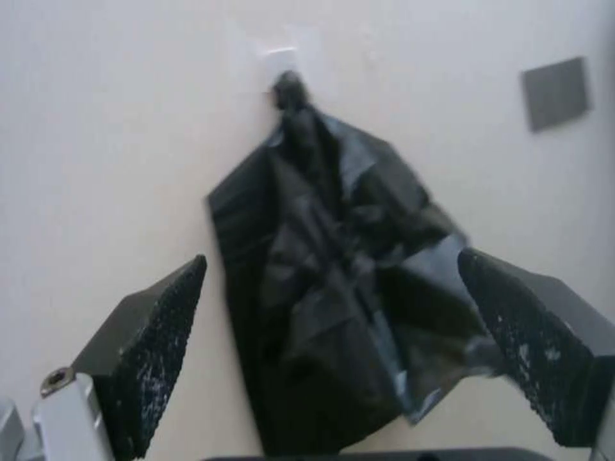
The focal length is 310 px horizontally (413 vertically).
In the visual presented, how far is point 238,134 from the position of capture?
31.3cm

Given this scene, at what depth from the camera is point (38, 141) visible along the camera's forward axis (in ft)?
0.932

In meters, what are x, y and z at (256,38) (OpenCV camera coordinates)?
(-0.050, -0.148, 0.317)

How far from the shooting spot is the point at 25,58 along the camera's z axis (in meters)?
0.277

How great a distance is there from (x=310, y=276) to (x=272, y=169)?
3.40 inches

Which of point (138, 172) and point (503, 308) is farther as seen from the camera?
point (138, 172)

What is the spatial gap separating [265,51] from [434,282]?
232 mm

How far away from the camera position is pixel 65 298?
0.287m

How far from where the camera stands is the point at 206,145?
1.013ft

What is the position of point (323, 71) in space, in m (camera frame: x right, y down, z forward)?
(0.019, -0.131, 0.339)

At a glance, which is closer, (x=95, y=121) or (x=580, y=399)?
(x=580, y=399)

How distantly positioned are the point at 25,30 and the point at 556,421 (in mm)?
409

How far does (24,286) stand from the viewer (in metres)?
0.281

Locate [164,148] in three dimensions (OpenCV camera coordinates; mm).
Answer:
(-137, -62, 303)

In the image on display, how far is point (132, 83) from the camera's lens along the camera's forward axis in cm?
29.8

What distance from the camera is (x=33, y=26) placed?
0.910 ft

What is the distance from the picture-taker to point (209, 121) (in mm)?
309

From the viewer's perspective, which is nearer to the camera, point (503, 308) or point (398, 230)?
point (503, 308)

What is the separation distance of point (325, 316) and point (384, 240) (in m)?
0.073

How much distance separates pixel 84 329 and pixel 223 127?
193mm

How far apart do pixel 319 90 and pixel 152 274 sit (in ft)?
0.718
